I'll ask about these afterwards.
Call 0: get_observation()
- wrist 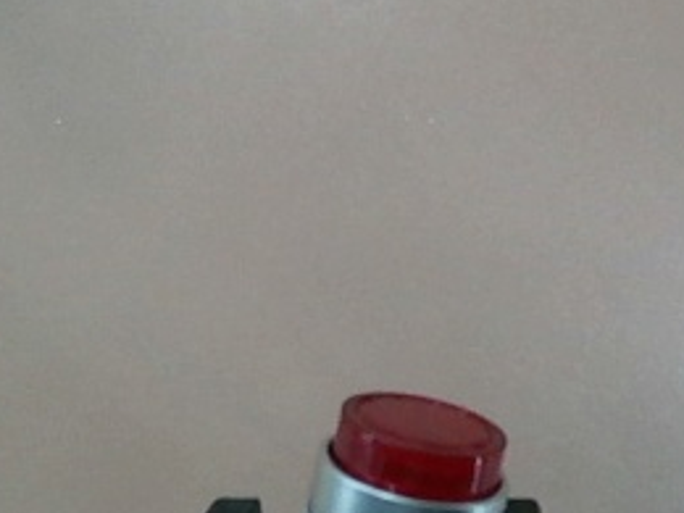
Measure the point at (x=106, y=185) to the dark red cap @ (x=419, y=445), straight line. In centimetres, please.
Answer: 30.8 cm.
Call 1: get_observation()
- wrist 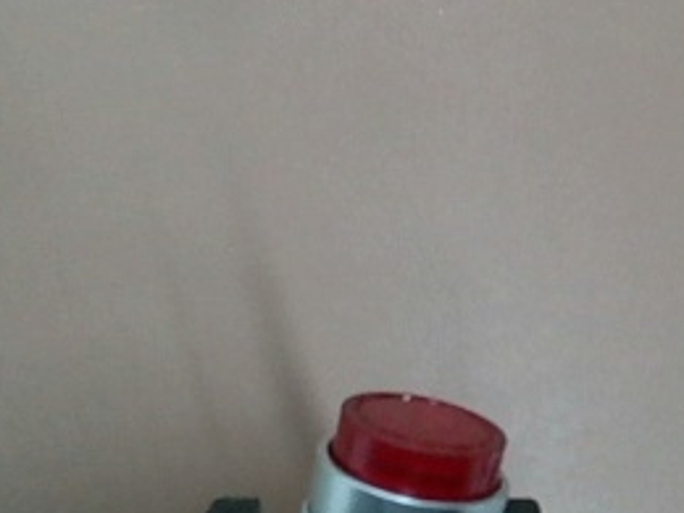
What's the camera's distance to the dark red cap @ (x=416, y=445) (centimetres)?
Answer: 13.3 cm.
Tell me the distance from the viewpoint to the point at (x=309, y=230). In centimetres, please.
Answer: 43.6 cm.
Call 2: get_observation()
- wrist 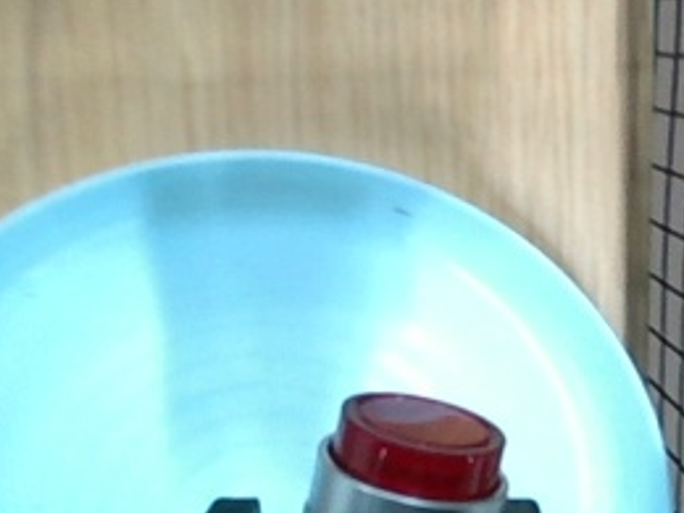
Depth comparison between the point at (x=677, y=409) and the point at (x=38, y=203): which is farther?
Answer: The point at (x=677, y=409).
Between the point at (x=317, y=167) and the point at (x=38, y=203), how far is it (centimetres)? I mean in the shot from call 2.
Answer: 5.4 cm.
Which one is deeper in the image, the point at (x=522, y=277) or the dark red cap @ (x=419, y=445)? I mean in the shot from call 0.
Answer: The point at (x=522, y=277).
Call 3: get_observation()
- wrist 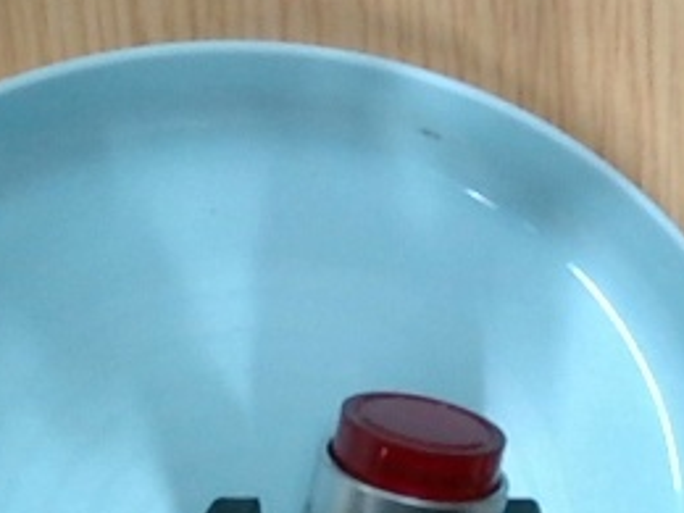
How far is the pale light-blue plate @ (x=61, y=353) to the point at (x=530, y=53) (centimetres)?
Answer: 9.1 cm.
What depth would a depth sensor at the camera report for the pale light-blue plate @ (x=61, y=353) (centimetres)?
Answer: 17.0 cm.
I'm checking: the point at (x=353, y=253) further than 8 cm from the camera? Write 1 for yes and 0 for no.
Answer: 1
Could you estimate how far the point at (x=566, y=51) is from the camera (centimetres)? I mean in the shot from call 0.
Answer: 39.9 cm.
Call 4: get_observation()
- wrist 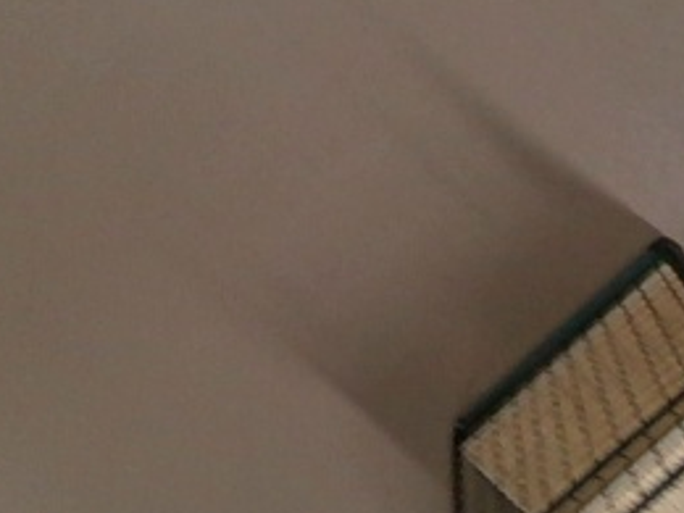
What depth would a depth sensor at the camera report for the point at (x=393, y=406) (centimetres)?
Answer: 56.7 cm.
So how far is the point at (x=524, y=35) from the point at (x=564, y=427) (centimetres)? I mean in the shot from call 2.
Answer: 8.8 cm.
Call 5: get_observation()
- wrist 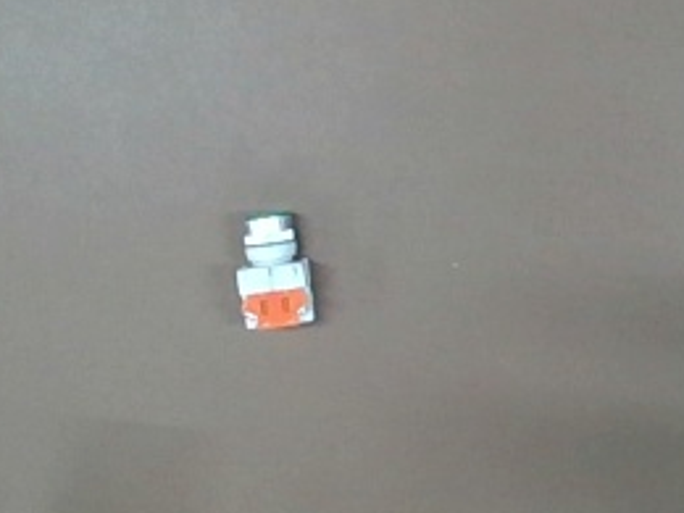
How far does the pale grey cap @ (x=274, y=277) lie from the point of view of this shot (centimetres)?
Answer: 56.2 cm.
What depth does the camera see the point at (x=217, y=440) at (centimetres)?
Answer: 60.1 cm.
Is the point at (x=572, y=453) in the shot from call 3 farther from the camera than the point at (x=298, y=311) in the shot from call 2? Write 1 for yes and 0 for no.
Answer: 0
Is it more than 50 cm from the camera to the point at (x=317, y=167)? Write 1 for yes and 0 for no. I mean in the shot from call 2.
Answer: 0
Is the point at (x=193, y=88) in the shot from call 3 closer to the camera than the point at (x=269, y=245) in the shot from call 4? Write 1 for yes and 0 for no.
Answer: 1
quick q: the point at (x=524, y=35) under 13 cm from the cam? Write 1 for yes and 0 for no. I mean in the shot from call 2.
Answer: 0
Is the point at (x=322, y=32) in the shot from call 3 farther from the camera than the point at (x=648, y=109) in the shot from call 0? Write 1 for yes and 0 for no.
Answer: 0
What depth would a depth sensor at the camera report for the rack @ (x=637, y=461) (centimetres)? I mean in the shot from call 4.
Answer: 39.1 cm.
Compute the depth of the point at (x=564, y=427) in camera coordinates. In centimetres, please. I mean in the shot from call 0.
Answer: 42.8 cm.
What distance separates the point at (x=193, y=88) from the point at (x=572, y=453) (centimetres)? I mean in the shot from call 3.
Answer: 8.8 cm.
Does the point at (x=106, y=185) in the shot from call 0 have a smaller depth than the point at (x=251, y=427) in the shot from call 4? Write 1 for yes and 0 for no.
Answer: 1
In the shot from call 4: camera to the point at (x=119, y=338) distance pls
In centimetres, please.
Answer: 57.6 cm.
